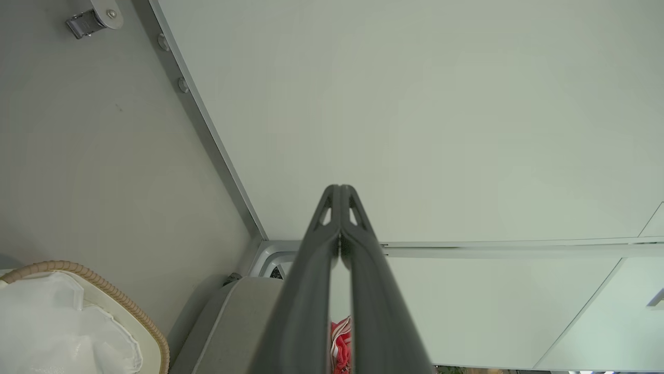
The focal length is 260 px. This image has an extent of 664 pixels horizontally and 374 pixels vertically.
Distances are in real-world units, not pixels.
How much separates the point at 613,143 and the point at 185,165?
0.961 metres

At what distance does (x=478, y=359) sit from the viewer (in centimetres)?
117.5

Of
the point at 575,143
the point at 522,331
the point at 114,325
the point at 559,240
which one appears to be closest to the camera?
the point at 114,325

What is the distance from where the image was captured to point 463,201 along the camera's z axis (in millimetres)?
663

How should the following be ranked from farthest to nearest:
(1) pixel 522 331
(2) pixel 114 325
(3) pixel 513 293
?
(1) pixel 522 331, (3) pixel 513 293, (2) pixel 114 325

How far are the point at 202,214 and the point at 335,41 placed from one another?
53.3cm

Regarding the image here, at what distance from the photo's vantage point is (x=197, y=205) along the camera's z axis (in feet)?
2.131

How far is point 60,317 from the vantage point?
0.301m

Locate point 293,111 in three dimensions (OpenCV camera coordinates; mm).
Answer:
(-88, -153, 572)

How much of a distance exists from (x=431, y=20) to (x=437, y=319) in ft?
3.442

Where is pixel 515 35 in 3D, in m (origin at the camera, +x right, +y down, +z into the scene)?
(0.314, -0.247, 0.421)

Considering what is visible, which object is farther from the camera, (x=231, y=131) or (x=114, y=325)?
(x=231, y=131)

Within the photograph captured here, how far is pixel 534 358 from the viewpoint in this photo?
111.0cm

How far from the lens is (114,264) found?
1.442 ft

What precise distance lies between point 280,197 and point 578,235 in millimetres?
841

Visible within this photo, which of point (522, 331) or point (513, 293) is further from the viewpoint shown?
point (522, 331)

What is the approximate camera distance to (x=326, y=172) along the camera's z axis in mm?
665

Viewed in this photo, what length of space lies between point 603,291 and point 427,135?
0.831 meters

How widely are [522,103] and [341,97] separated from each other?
1.179ft

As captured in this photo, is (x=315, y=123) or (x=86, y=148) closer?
(x=86, y=148)

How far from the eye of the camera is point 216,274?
70.5cm

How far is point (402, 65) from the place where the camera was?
483 millimetres

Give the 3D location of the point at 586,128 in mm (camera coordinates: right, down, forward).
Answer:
(519, -104, 494)
